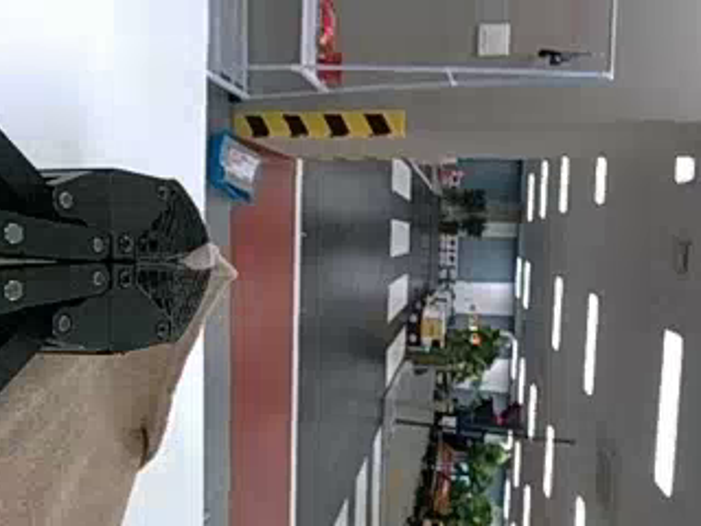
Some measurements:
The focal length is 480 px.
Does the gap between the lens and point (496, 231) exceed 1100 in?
No.
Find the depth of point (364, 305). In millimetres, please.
5232 mm or so.
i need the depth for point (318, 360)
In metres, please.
About 3.767 m from the camera.
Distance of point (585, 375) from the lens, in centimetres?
Around 609.0 cm.
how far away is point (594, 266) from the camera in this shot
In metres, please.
5.979 m.
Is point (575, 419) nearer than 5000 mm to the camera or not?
No.
